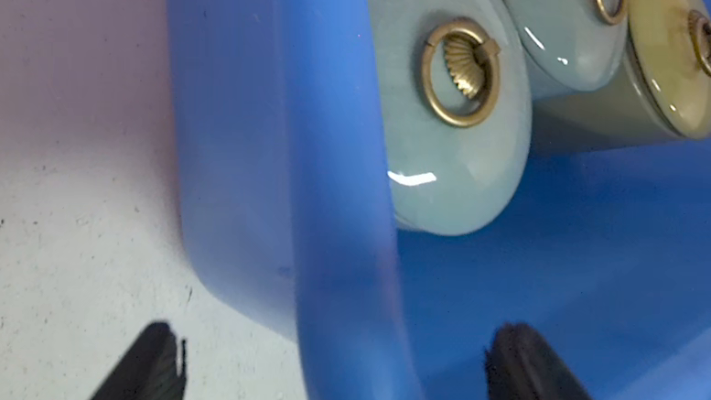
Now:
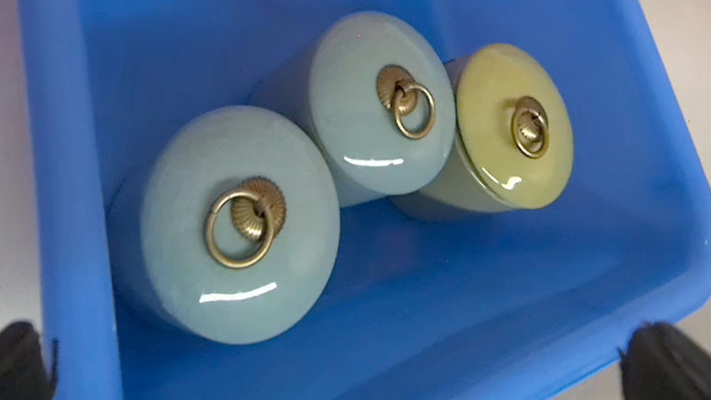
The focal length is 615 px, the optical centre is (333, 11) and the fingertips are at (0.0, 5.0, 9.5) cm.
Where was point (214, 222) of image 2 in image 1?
[429, 60]
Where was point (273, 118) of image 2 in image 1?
out of view
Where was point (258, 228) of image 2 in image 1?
[476, 81]
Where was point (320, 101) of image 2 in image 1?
out of view
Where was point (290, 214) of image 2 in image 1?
[502, 76]
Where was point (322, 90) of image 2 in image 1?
out of view
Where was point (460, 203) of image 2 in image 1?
[599, 128]
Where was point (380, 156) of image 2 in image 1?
[557, 44]
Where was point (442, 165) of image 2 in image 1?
[615, 68]
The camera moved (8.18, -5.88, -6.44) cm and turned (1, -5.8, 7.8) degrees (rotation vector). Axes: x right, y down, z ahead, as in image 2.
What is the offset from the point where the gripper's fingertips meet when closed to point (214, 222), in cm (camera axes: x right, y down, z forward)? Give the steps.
Match in image 1: (429, 60)
Lens distortion: small
Corrected for the turn = (429, 60) rotated by (-1, 5.8, -7.8) degrees = (501, 54)
Parallax in x = 501 - 214 = 287 px
Pixels from centre = 501 - 333 = 168 px
Depth = (focal length * move right - pixels from centre * move ahead) / parallax = (615 * 8.18 - 168 * (-6.44)) / 287 = (5030.7 - (-1081.92)) / 287 = 6112.62 / 287 = 21.3 cm
Right of the camera ≈ -4.1 cm
Down from the camera ≈ 6.9 cm
Offset = (right, down, depth) - fingertips = (-4.1, 6.9, 21.3) - (0.0, 5.0, 9.5) = (-4.1, 1.9, 11.8) cm
If I closed now, would that point be between the fingertips? no
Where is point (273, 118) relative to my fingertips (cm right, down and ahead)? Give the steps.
Match in image 1: out of view, so can't triangulate
Depth ≈ 24.7 cm
Right of the camera ≈ -2.4 cm
Down from the camera ≈ 4.0 cm
Offset = (right, down, depth) - fingertips = (-2.4, 4.0, 24.7) - (0.0, 5.0, 9.5) = (-2.4, -1.0, 15.2) cm
If I closed now, would that point be between the fingertips? no
